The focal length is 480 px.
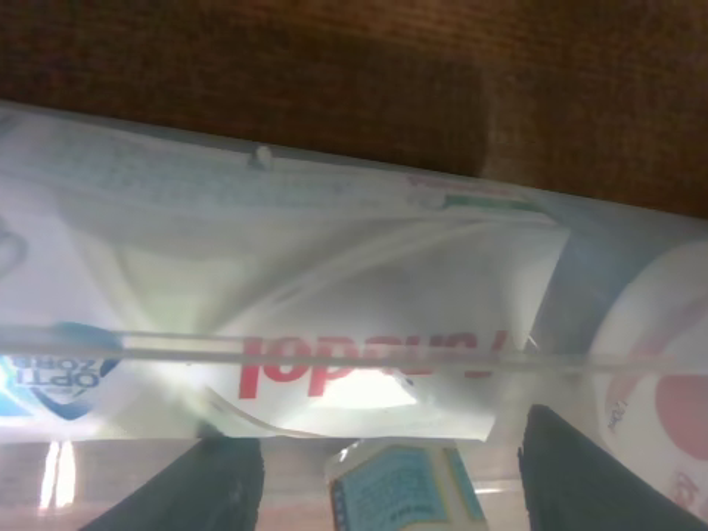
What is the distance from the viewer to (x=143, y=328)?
0.076 meters

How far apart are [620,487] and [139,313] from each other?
0.073m

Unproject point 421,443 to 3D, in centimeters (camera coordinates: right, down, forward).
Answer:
(1.3, 3.5, 9.3)

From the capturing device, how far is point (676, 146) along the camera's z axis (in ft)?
0.365

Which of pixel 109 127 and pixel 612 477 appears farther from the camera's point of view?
pixel 109 127

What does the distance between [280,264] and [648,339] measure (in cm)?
8.1

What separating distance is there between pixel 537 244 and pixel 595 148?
33mm

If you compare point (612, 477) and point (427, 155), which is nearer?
point (612, 477)

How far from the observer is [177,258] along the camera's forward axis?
2.99 inches

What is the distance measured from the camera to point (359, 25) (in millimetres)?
89

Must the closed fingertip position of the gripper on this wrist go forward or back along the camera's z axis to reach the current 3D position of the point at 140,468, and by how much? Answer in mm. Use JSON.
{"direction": "forward", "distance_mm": 32}

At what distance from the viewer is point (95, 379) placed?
0.075 metres

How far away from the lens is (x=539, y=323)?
3.94 inches

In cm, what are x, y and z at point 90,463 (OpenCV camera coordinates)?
(-6.7, 5.1, 12.7)

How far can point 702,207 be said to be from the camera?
4.81 inches

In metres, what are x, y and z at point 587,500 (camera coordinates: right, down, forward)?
(0.032, 0.032, 0.062)

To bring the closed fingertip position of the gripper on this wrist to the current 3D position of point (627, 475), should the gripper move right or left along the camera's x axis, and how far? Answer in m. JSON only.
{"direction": "right", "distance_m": 0.031}

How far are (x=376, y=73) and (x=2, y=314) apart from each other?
2.89 inches

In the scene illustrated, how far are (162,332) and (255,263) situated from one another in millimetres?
17

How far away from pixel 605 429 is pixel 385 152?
0.272 ft

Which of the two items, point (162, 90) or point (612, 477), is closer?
point (612, 477)

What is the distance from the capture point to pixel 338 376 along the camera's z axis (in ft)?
0.274

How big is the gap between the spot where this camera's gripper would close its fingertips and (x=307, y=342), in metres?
0.029

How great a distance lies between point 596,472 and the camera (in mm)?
64

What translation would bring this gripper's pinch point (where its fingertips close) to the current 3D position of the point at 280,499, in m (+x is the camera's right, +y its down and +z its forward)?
(-0.026, 0.026, 0.030)
